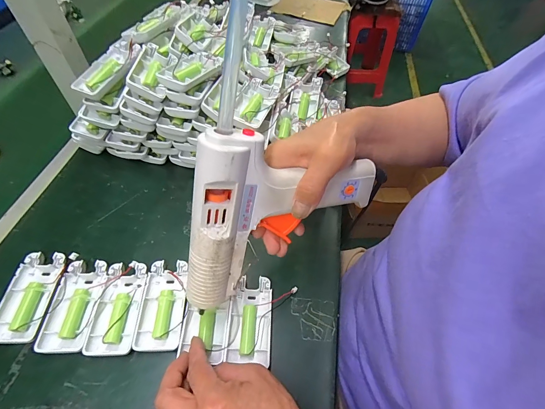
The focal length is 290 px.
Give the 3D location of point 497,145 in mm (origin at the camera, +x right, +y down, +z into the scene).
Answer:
(155, -41, 201)

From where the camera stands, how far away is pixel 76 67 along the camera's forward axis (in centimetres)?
41.6

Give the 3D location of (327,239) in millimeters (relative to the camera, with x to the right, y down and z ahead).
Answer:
(72, 45, 382)

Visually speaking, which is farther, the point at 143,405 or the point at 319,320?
the point at 319,320

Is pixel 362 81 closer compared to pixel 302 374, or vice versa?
pixel 302 374

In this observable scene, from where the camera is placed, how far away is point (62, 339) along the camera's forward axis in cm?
29.2

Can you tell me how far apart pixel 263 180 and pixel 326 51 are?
0.54 meters

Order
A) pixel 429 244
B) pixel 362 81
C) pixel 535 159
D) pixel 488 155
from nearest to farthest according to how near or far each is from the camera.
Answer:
pixel 535 159 < pixel 488 155 < pixel 429 244 < pixel 362 81

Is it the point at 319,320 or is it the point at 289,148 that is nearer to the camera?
the point at 289,148

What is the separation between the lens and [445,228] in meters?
0.23

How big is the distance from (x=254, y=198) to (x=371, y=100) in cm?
209.9

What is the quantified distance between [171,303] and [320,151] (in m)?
0.23

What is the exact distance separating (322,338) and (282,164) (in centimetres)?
19.4

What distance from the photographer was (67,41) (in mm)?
401

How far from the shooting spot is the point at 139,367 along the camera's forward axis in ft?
0.95

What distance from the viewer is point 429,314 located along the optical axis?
0.22 metres

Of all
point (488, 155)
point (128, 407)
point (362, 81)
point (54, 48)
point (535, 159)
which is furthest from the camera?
point (362, 81)

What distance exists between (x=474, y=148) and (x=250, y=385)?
252mm

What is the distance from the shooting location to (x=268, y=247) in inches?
11.04

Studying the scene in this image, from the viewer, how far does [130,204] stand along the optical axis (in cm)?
40.3

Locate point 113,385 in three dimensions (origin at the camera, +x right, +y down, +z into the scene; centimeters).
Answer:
(-15.1, 17.2, 27.9)

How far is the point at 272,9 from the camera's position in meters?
0.85

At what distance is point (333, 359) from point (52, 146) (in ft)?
1.62
